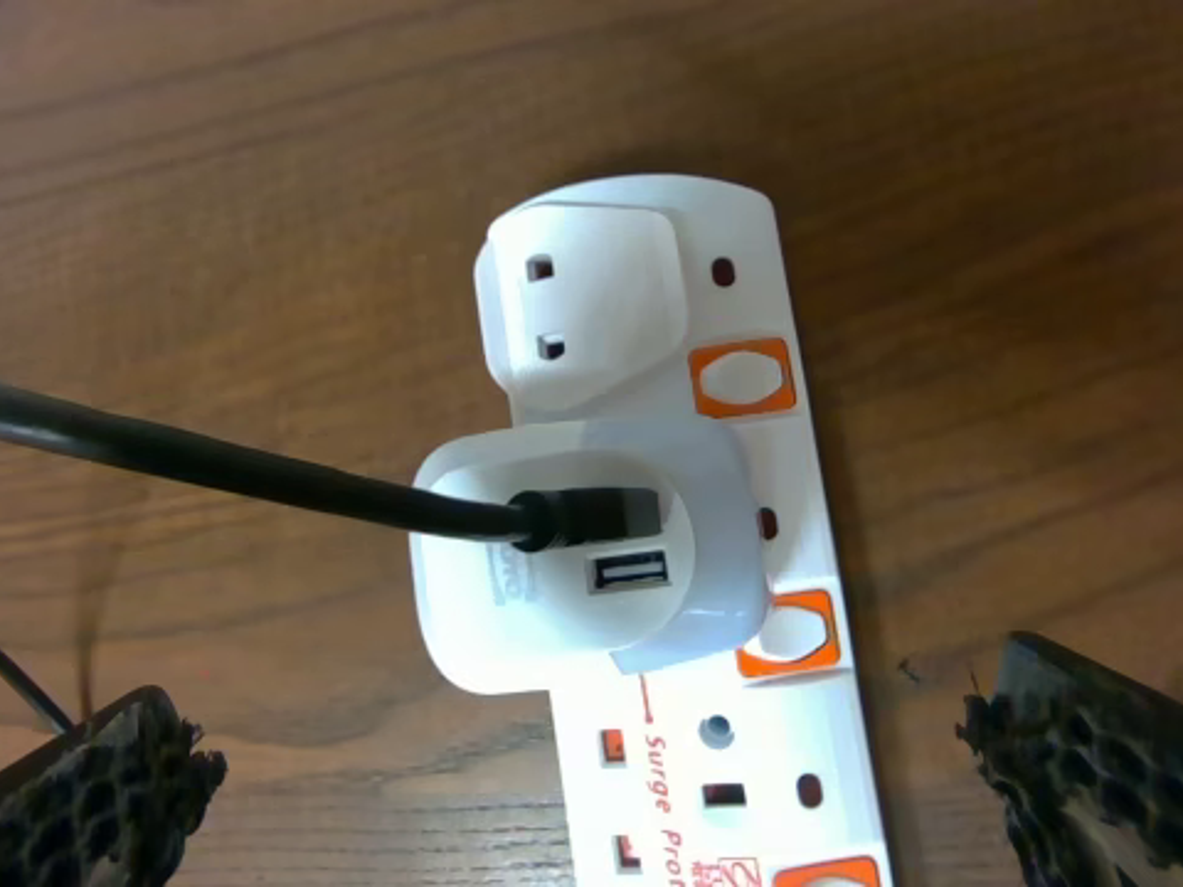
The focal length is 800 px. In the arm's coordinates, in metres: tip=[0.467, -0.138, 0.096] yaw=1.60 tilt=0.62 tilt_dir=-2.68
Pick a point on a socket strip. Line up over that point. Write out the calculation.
Socket strip: pixel (715, 755)
Spot straight below the gripper: (632, 673)
Offset right in the image ≈ 0.011 m
Offset up in the image ≈ -0.020 m
Image right, in the arm's axes = (cos(yaw), sin(yaw)) = (cos(1.60), sin(1.60)) = (-0.029, 1.000)
Image up, in the arm's axes = (-sin(yaw), cos(yaw)) = (-1.000, -0.029)
Move = offset right × image right + offset up × image up = 0.011 × (-0.029, 1.000) + (-0.020) × (-1.000, -0.029) = (0.020, 0.012) m
Goal = tip + move = (0.467, -0.138) + (0.020, 0.012) = (0.487, -0.126) m
Distance to move = √(0.020² + 0.012²) = 0.023 m
Lined up to begin with (within 0.02 m)? 0.023 ≥ 0.02, so no
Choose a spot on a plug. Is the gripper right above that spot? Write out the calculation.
Plug: pixel (545, 617)
Spot straight below the gripper: (632, 673)
Offset right in the image ≈ -0.015 m
Offset up in the image ≈ 0.009 m
Image right, in the arm's axes = (cos(yaw), sin(yaw)) = (cos(1.60), sin(1.60)) = (-0.029, 1.000)
Image up, in the arm's axes = (-sin(yaw), cos(yaw)) = (-1.000, -0.029)
Move = offset right × image right + offset up × image up = -0.015 × (-0.029, 1.000) + 0.009 × (-1.000, -0.029) = (-0.009, -0.015) m
Goal = tip + move = (0.467, -0.138) + (-0.009, -0.015) = (0.458, -0.153) m
Distance to move = √((-0.009)² + (-0.015)²) = 0.017 m
Lined up (within 0.02 m)? 0.017 < 0.02, so yes
